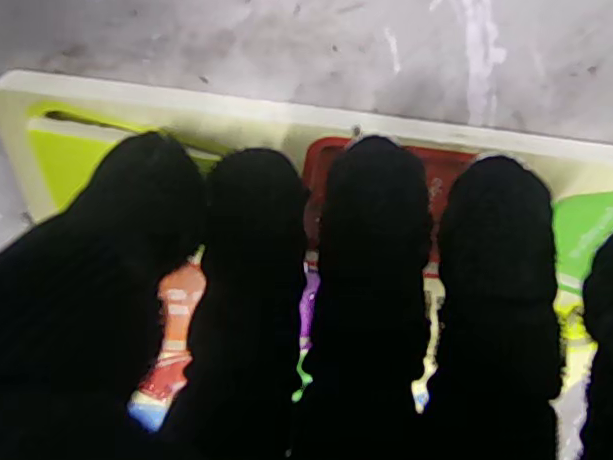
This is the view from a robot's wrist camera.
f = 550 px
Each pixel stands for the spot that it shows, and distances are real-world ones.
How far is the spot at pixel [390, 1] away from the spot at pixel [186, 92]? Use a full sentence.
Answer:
The real-world distance between the spot at pixel [390, 1] and the spot at pixel [186, 92] is approximately 4.4 cm.
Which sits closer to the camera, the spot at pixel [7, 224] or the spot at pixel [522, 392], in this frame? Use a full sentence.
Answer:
Weighing the spot at pixel [7, 224] against the spot at pixel [522, 392] for camera distance, the nearer is the spot at pixel [522, 392].
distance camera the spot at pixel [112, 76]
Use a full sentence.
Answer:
The camera sees the spot at pixel [112, 76] at a depth of 10.6 cm.
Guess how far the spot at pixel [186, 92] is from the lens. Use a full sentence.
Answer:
The camera sees the spot at pixel [186, 92] at a depth of 10.9 cm.
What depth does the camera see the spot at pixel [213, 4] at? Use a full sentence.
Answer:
The image puts the spot at pixel [213, 4] at a depth of 9.4 cm.
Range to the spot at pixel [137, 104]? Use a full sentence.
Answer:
The camera sees the spot at pixel [137, 104] at a depth of 10.7 cm.
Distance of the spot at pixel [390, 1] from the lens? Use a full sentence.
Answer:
The depth of the spot at pixel [390, 1] is 9.3 cm.
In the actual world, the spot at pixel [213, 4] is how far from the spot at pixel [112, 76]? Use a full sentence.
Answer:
A string stretched from the spot at pixel [213, 4] to the spot at pixel [112, 76] would measure 2.7 cm.
